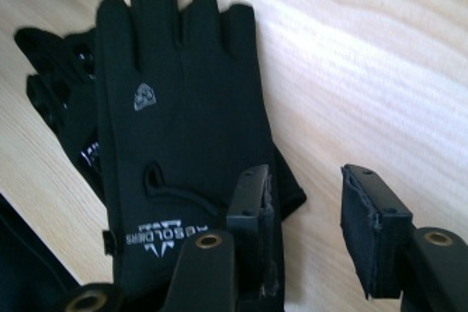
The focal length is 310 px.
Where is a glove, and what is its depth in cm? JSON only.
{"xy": [184, 131], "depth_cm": 15.2}
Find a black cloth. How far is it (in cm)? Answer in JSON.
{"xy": [27, 278], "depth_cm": 20.2}
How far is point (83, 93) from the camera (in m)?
0.185
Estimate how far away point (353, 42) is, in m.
0.174
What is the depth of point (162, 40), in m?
0.168
